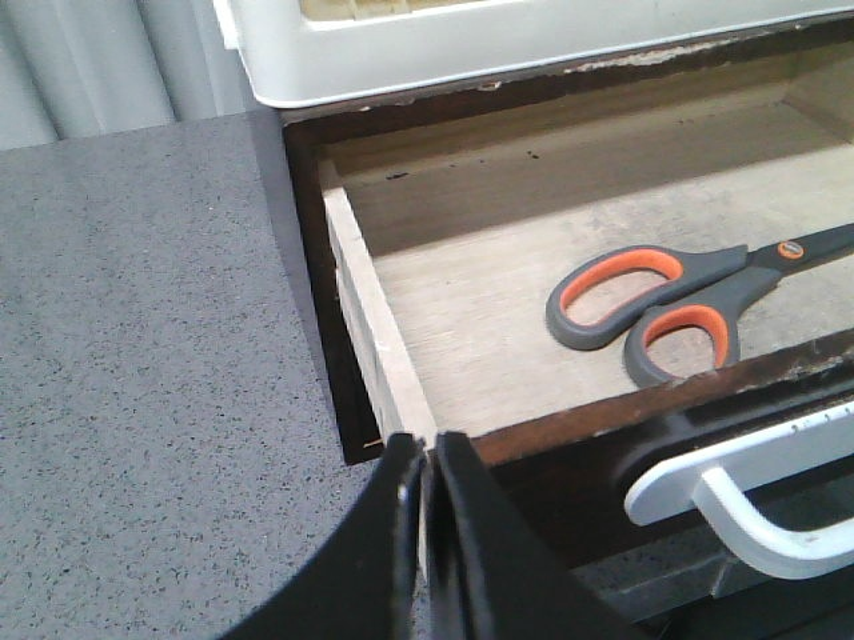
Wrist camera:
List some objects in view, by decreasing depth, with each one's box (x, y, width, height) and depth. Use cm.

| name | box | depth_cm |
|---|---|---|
| wooden drawer | [287, 20, 567, 545] | 33.9 |
| gray and orange scissors | [547, 224, 307, 163] | 28.4 |

